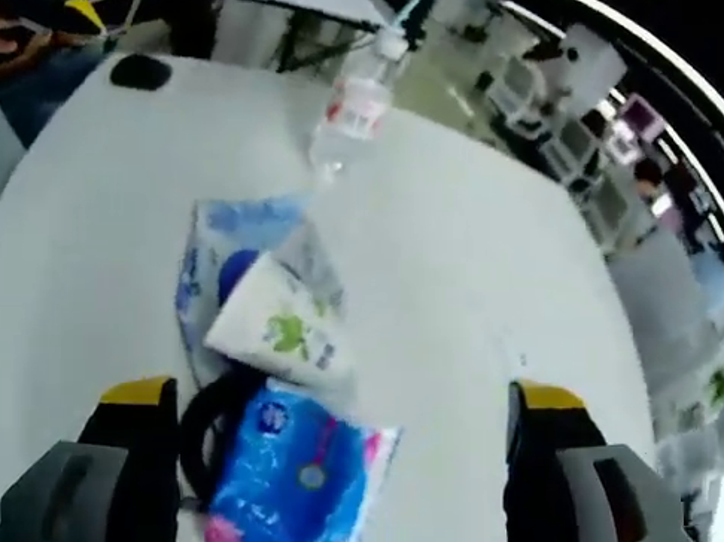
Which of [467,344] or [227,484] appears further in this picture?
[467,344]

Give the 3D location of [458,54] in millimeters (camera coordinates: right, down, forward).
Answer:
(1565, -3291, 3890)

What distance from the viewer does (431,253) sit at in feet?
1.206

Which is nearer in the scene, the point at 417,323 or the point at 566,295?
the point at 417,323

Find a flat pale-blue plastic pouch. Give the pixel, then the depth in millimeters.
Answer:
(218,262), 238 millimeters

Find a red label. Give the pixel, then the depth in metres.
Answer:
[353, 112], 0.286 metres

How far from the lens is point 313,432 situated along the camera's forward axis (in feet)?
0.526

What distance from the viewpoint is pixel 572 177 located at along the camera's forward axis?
2.082 metres

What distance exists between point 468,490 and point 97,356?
0.332 metres

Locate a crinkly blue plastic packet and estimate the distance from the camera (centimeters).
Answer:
(294,477), 15.1 centimeters

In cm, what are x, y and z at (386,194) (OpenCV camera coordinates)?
(3.1, -9.5, 38.7)

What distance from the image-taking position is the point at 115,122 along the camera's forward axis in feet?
0.832

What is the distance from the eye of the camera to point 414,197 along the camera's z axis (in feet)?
1.349

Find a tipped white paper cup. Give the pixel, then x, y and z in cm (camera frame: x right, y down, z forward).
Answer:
(279, 323), at (-4.5, 3.0, 17.0)

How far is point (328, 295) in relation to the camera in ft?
0.861

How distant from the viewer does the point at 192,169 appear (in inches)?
10.87

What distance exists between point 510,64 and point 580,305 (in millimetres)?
2449

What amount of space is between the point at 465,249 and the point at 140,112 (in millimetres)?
453

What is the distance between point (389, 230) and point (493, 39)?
513.8cm

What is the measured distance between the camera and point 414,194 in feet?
1.364
